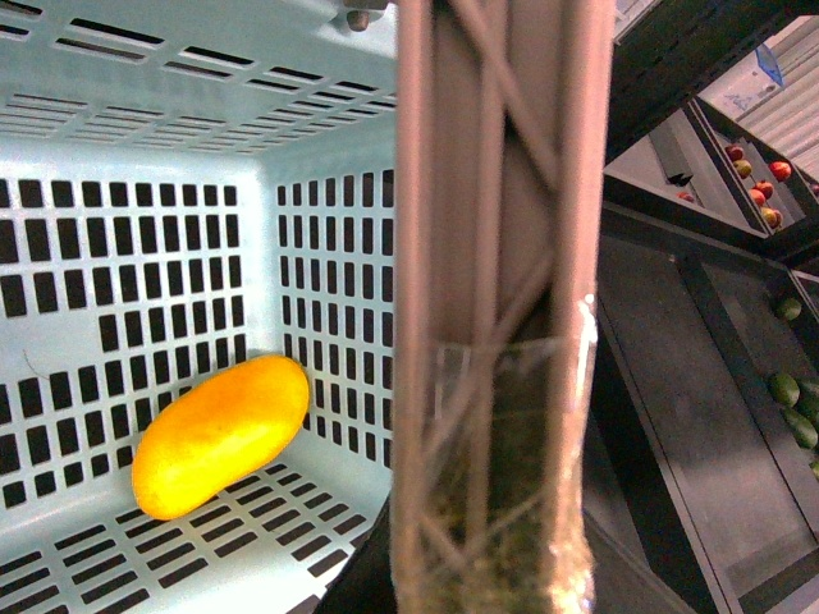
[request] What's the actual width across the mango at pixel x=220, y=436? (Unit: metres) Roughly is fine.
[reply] Looks like 0.06 m.
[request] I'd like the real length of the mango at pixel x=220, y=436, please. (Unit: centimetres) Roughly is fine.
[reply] Best guess, 11 cm.
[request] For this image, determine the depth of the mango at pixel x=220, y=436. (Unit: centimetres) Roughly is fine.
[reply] It's roughly 28 cm from the lens.
